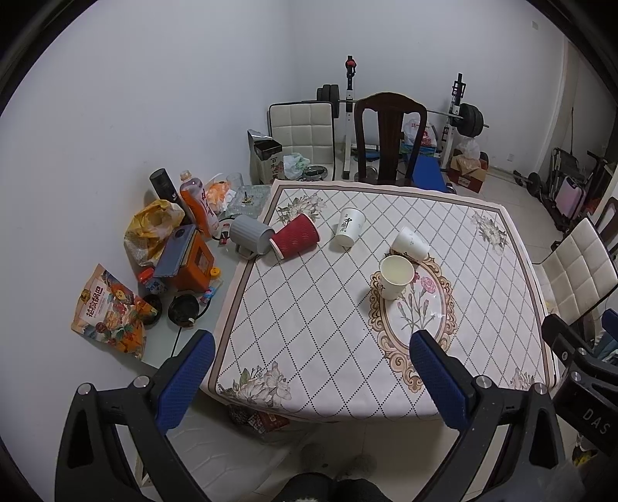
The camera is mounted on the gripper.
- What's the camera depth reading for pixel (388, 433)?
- roughly 85.7 cm
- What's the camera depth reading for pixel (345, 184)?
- roughly 79.0 cm
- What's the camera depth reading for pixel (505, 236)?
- roughly 60.1 cm
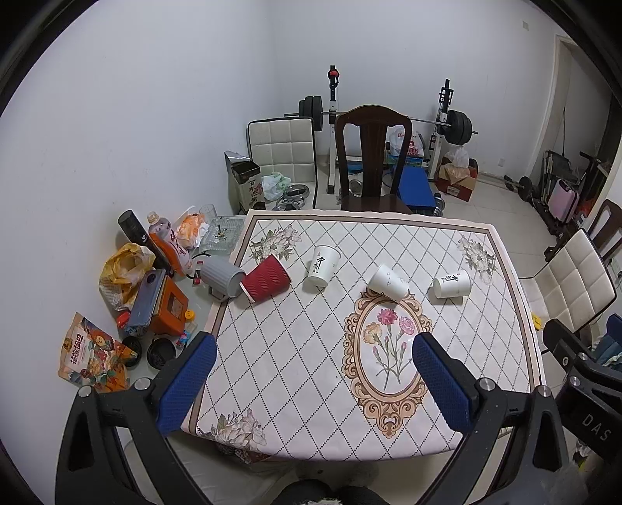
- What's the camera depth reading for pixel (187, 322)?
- roughly 55.4 cm
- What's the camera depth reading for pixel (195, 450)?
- roughly 47.9 cm
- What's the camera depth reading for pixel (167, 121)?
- roughly 59.6 cm
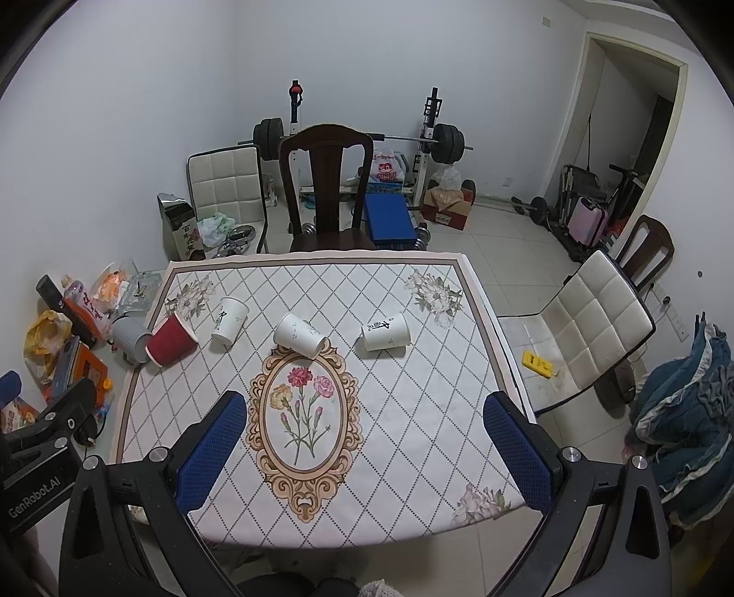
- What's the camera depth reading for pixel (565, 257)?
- roughly 216.7 cm
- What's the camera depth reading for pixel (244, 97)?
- roughly 153.9 cm
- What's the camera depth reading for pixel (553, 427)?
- roughly 115.3 cm
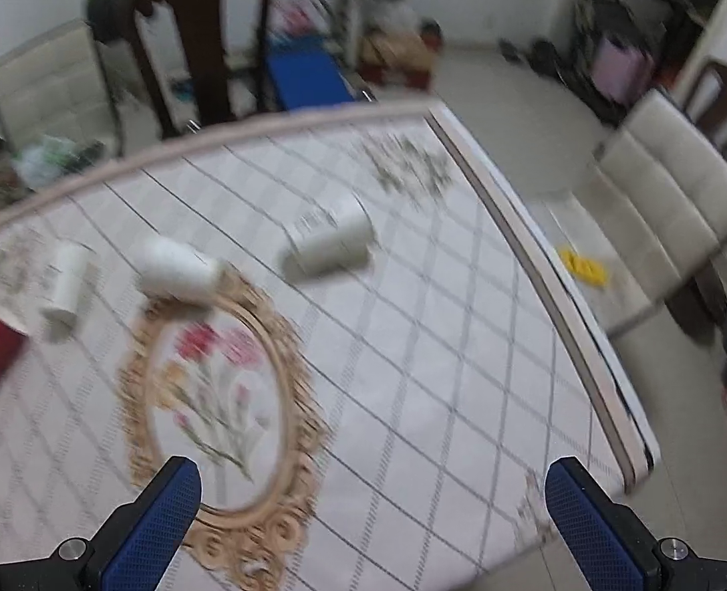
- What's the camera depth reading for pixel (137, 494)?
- roughly 32.9 cm
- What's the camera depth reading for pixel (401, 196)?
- roughly 56.0 cm
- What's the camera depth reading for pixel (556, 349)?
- roughly 45.3 cm
